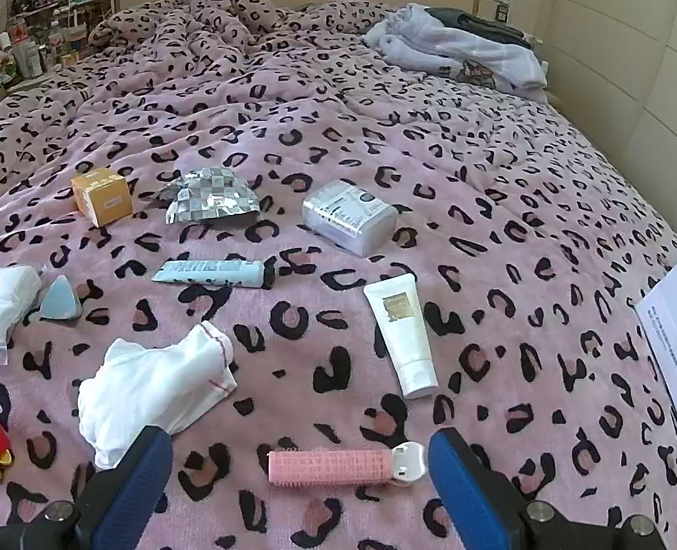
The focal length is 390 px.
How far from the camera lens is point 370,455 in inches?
9.51

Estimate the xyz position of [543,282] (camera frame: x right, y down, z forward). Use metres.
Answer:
(0.230, 0.002, 0.396)

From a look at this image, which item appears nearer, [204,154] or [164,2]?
[204,154]

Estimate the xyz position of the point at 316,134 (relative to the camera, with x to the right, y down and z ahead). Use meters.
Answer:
(-0.027, -0.201, 0.537)

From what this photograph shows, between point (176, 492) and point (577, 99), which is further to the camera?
point (577, 99)

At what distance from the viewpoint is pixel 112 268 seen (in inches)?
13.51

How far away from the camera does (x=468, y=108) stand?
2.603ft

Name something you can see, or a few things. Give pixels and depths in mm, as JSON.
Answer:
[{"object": "pink hair roller", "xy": [335, 467], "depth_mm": 234}, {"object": "grey box", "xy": [349, 217], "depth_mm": 380}, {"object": "teal tube", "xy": [214, 272], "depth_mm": 339}, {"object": "white tube", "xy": [402, 335], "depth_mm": 310}]

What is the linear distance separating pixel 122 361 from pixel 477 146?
24.01 inches

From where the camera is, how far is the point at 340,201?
40.0cm

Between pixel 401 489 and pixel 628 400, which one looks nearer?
pixel 401 489

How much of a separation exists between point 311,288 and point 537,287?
0.247 meters

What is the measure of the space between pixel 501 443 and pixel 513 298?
15.3 cm

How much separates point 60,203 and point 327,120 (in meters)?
0.396

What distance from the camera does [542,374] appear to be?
1.046 feet

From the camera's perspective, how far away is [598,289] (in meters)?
0.403

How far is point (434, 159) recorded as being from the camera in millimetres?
553

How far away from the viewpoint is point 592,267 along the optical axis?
0.431 m
